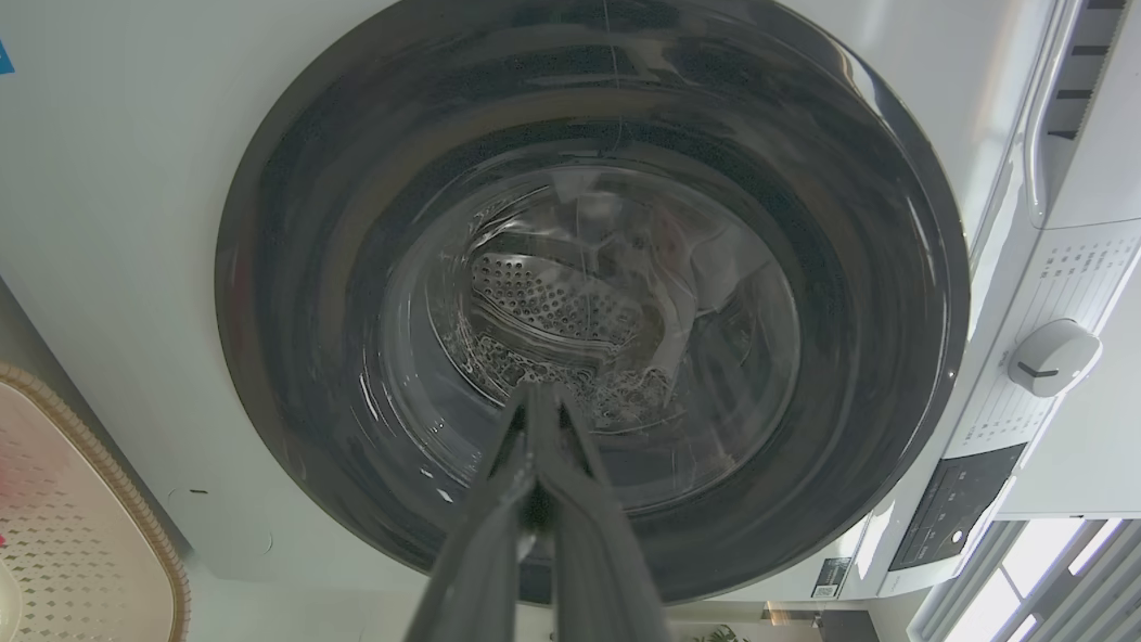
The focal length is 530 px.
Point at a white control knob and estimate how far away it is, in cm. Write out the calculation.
Pixel: (1053, 356)
Edges: (1023, 387), (1083, 328)
Span in pixels = √((1083 - 1023)² + (387 - 328)²) = 84 px
True span ≈ 4.6 cm
Depth = focal length · true span / span in pixels = 530 · 4.6 / 84 = 29.0 cm
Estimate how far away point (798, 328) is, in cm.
36.3
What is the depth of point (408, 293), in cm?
37.7
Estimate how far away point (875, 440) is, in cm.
36.2
